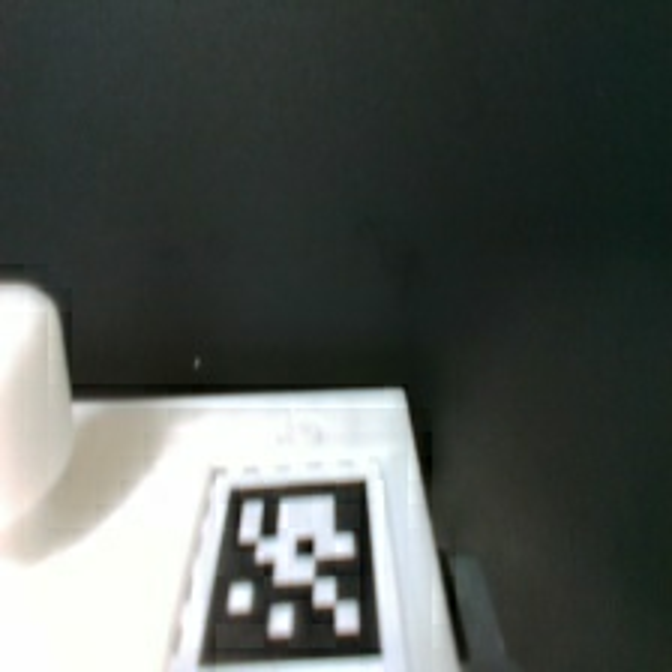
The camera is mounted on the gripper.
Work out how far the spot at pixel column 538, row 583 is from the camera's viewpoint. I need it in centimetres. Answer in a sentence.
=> The estimated depth of the spot at pixel column 538, row 583 from the camera is 10.3 cm.
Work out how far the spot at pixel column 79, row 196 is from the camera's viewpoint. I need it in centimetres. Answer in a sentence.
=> The estimated depth of the spot at pixel column 79, row 196 from the camera is 8.8 cm.
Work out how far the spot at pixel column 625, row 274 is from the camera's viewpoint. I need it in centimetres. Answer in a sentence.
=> The estimated depth of the spot at pixel column 625, row 274 from the camera is 9.0 cm.
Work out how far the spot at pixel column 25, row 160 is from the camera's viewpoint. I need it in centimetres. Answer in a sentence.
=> The estimated depth of the spot at pixel column 25, row 160 from the camera is 8.7 cm.
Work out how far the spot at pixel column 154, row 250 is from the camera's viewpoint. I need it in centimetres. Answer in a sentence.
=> The estimated depth of the spot at pixel column 154, row 250 from the camera is 9.0 cm.
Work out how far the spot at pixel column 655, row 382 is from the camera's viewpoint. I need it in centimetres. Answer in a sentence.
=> The estimated depth of the spot at pixel column 655, row 382 from the camera is 9.4 cm.
